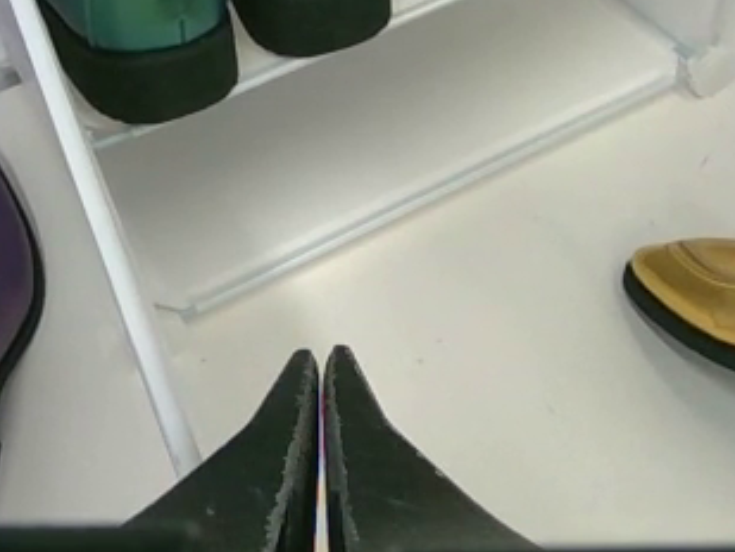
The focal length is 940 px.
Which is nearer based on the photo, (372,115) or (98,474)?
(98,474)

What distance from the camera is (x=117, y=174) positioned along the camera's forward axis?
0.616 meters

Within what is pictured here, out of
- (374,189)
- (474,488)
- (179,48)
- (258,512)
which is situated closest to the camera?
(258,512)

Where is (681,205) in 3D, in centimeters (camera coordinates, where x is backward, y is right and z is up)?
(-58.8, 19.4, 4.4)

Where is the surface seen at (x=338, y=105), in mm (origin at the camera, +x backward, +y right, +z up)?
(-644, -20, 117)

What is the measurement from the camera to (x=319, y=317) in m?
0.548

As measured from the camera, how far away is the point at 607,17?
68.3 centimetres

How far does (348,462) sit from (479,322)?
0.450 m

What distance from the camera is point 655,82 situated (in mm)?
644

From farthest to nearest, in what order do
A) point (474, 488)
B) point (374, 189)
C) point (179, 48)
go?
point (374, 189)
point (474, 488)
point (179, 48)

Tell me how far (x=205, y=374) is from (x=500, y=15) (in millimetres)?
353

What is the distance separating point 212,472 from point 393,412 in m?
0.419

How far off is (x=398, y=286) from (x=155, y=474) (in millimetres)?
176

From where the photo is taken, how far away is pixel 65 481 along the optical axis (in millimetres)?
492

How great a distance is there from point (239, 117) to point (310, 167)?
0.233 feet

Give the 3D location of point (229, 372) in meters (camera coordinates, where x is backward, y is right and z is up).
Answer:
(-0.529, -0.079, -0.055)

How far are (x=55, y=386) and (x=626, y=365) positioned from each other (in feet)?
1.050

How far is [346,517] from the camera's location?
0.084 meters

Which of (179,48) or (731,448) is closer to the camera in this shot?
(179,48)

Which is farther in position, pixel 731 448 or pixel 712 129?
pixel 712 129

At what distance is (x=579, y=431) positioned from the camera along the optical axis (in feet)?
1.643

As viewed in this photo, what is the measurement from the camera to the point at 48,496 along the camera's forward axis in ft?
1.599

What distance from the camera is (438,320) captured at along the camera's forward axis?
545mm
